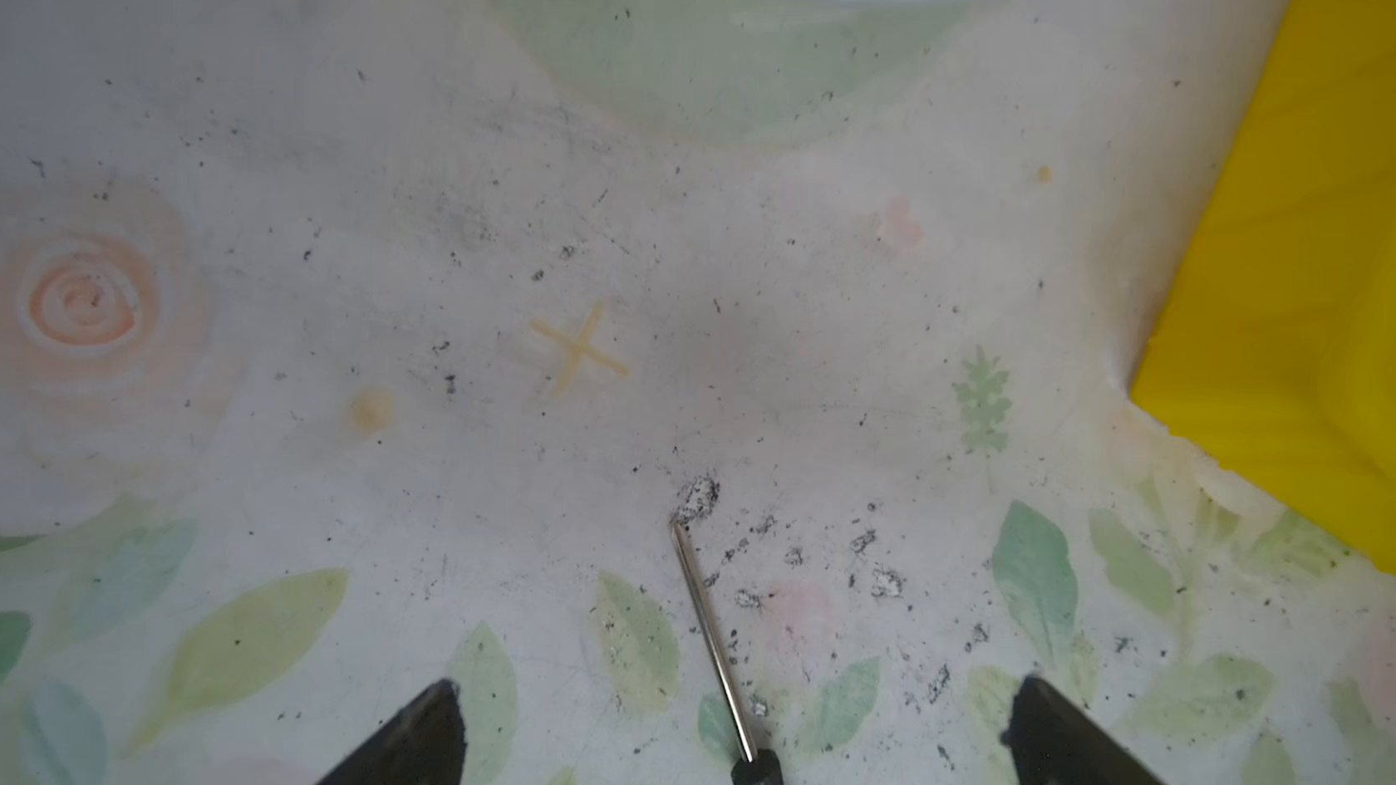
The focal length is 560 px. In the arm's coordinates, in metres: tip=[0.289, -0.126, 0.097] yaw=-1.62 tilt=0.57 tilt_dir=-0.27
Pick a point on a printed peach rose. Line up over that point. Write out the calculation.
Printed peach rose: pixel (98, 362)
Going straight down, the gripper lands at: (700, 597)
Error right in the picture ≈ -0.174 m
Error up in the picture ≈ 0.066 m
Picture right, in the arm's axes = (cos(yaw), sin(yaw)) = (cos(-1.62), sin(-1.62)) = (-0.049, -0.999)
Picture up, in the arm's axes = (-sin(yaw), cos(yaw)) = (0.999, -0.049)
Move = error right × picture right + error up × picture up = -0.174 × (-0.049, -0.999) + 0.066 × (0.999, -0.049) = (0.074, 0.171) m
New position = tip + move = (0.289, -0.126) + (0.074, 0.171) = (0.363, 0.045) m
Length of the move = √(0.074² + 0.171²) = 0.186 m
Already lined up (within 0.02 m)? 0.186 ≥ 0.02, so no
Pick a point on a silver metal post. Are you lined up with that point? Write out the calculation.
Silver metal post: pixel (680, 535)
Going straight down, the gripper lands at: (700, 597)
Error right in the picture ≈ -0.007 m
Error up in the picture ≈ 0.018 m
Picture right, in the arm's axes = (cos(yaw), sin(yaw)) = (cos(-1.62), sin(-1.62)) = (-0.049, -0.999)
Picture up, in the arm's axes = (-sin(yaw), cos(yaw)) = (0.999, -0.049)
Move = error right × picture right + error up × picture up = -0.007 × (-0.049, -0.999) + 0.018 × (0.999, -0.049) = (0.018, 0.006) m
New position = tip + move = (0.289, -0.126) + (0.018, 0.006) = (0.307, -0.120) m
Length of the move = √(0.018² + 0.006²) = 0.019 m
Lined up (within 0.02 m)? 0.019 < 0.02, so yes
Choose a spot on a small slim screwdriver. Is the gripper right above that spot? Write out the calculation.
Small slim screwdriver: pixel (757, 774)
Going straight down, the gripper lands at: (700, 597)
Error right in the picture ≈ 0.018 m
Error up in the picture ≈ -0.051 m
Picture right, in the arm's axes = (cos(yaw), sin(yaw)) = (cos(-1.62), sin(-1.62)) = (-0.049, -0.999)
Picture up, in the arm's axes = (-sin(yaw), cos(yaw)) = (0.999, -0.049)
Move = error right × picture right + error up × picture up = 0.018 × (-0.049, -0.999) + (-0.051) × (0.999, -0.049) = (-0.052, -0.015) m
New position = tip + move = (0.289, -0.126) + (-0.052, -0.015) = (0.237, -0.141) m
Length of the move = √((-0.052)² + (-0.015)²) = 0.054 m
Lined up (within 0.02 m)? 0.054 ≥ 0.02, so no
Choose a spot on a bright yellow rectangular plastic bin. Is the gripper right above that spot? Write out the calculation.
Bright yellow rectangular plastic bin: pixel (1350, 359)
Going straight down, the gripper lands at: (700, 597)
Error right in the picture ≈ 0.154 m
Error up in the picture ≈ 0.064 m
Picture right, in the arm's axes = (cos(yaw), sin(yaw)) = (cos(-1.62), sin(-1.62)) = (-0.049, -0.999)
Picture up, in the arm's axes = (-sin(yaw), cos(yaw)) = (0.999, -0.049)
Move = error right × picture right + error up × picture up = 0.154 × (-0.049, -0.999) + 0.064 × (0.999, -0.049) = (0.056, -0.157) m
New position = tip + move = (0.289, -0.126) + (0.056, -0.157) = (0.345, -0.283) m
Length of the move = √(0.056² + (-0.157)²) = 0.167 m
Lined up (within 0.02 m)? 0.167 ≥ 0.02, so no
